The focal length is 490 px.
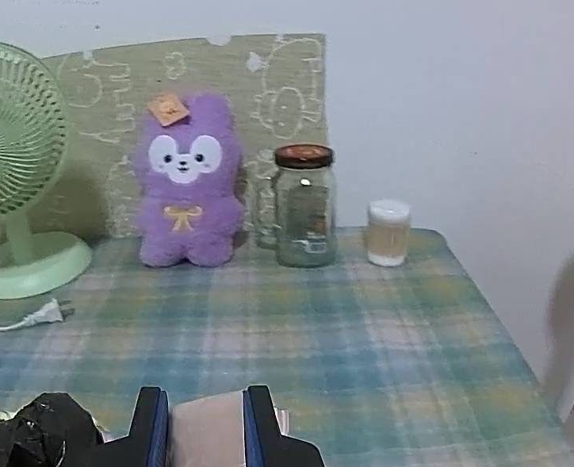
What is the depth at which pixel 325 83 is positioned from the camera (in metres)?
0.65

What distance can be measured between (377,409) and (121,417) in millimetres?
214

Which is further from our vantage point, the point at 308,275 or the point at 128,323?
the point at 308,275

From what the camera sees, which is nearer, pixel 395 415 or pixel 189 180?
pixel 395 415

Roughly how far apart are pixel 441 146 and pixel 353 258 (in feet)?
0.73

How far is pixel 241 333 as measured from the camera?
1.585 ft

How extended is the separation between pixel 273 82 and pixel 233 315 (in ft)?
1.05

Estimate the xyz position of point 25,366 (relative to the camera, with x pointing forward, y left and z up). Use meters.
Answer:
(0.422, 0.257, -0.131)

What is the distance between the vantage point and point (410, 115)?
67.1 cm

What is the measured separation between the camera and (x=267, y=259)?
636mm

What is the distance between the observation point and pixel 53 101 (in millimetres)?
477

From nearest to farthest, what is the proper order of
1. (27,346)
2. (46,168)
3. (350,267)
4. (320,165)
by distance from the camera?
(27,346) → (46,168) → (320,165) → (350,267)

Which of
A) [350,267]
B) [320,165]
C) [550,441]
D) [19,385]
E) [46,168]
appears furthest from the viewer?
[350,267]

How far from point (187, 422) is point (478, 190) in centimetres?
69.8

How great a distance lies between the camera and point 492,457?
0.33m

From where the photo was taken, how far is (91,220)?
27.46 inches

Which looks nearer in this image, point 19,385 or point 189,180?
point 19,385

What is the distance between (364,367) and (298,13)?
0.45m

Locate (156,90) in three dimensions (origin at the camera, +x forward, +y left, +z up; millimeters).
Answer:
(634, 172, 198)

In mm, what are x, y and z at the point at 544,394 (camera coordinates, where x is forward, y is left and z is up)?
(390, -244, -139)

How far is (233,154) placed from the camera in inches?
24.34

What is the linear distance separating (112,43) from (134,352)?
0.42 m

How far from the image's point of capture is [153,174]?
59.4 cm
